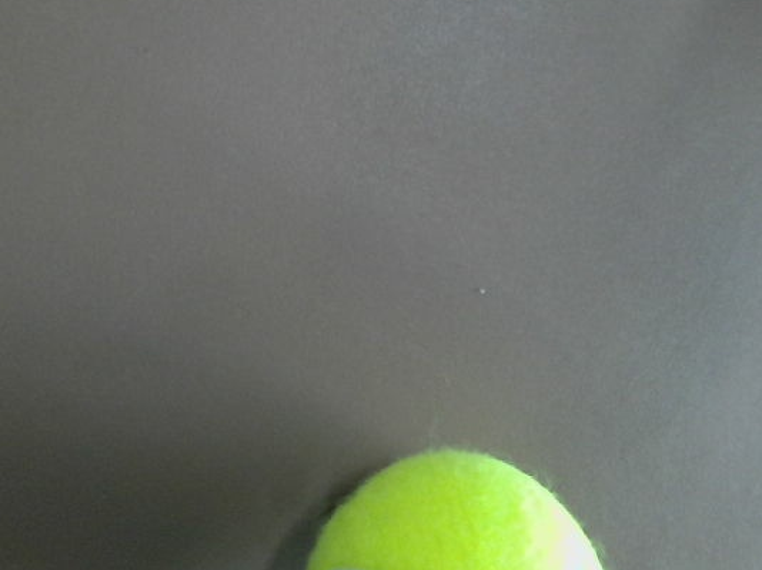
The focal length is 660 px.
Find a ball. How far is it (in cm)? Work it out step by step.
Location: (450, 527)
Edges: (324, 527), (578, 527)
Size in the image = 578 − 324 = 254 px
True size ≈ 5.4 cm
Distance from the camera = focal length × true size ÷ size in the image = 660 × 5.4 ÷ 254 = 14.0 cm
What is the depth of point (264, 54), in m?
0.174
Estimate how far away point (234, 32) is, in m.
0.172
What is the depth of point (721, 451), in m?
0.193
